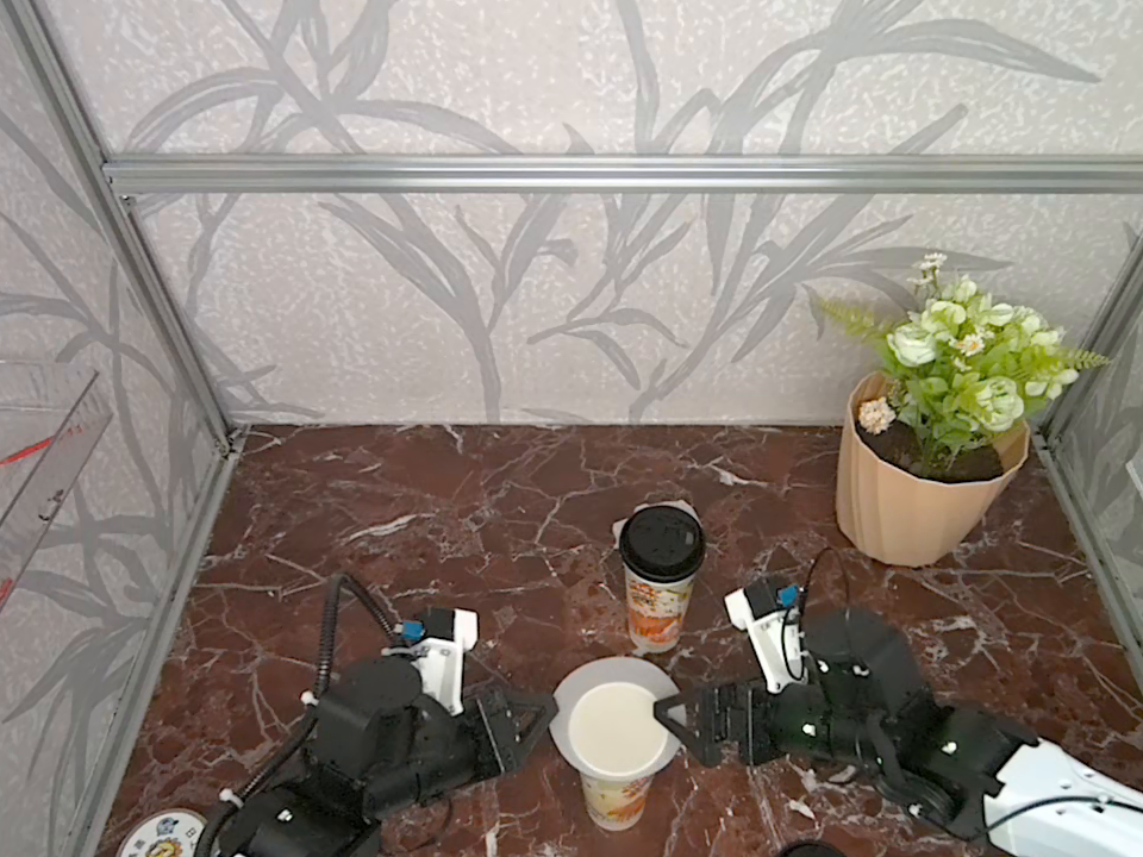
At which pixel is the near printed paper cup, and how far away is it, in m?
(659, 608), 0.920 m
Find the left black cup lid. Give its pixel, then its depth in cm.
(657, 543), 88.1 cm
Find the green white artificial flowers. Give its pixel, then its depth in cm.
(963, 366), 85.3 cm
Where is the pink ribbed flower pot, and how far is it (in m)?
(894, 508), 0.981 m
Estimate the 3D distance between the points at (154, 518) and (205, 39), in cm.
56.7
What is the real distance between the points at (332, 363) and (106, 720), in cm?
51.8
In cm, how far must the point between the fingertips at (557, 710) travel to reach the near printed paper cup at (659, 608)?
19.4
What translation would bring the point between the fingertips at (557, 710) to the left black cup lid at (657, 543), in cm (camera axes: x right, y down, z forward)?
9.5, -14.1, 11.2
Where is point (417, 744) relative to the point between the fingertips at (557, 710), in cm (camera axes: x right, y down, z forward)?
-10.1, 0.1, -10.6
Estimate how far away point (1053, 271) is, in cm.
108.9
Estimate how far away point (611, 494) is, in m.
1.16
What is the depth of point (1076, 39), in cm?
87.6
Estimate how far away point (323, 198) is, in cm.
100.7
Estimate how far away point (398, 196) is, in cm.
100.9
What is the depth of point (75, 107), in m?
0.89
